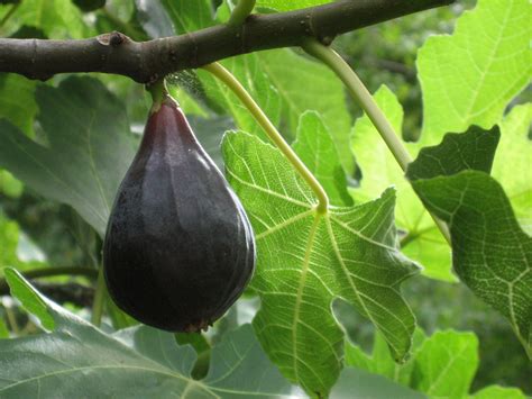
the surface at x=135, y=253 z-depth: 0.410 m
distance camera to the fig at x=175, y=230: 0.409 m
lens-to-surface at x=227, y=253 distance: 0.416 m
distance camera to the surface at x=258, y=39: 0.422 m
